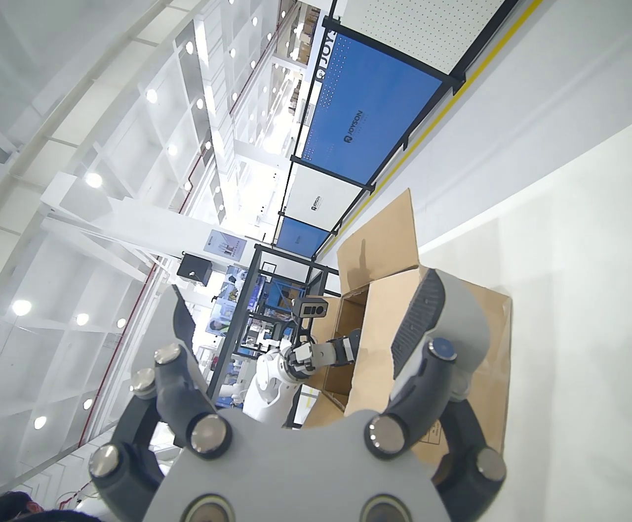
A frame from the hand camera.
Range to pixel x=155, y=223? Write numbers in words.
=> Three hundred sixty-five centimetres
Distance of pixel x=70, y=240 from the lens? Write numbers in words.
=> Three hundred fifty-five centimetres
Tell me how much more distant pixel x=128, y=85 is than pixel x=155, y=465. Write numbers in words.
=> Three hundred forty-four centimetres
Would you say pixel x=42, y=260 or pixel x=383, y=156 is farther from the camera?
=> Pixel x=42, y=260
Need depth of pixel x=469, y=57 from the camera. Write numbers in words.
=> One hundred seventy-one centimetres
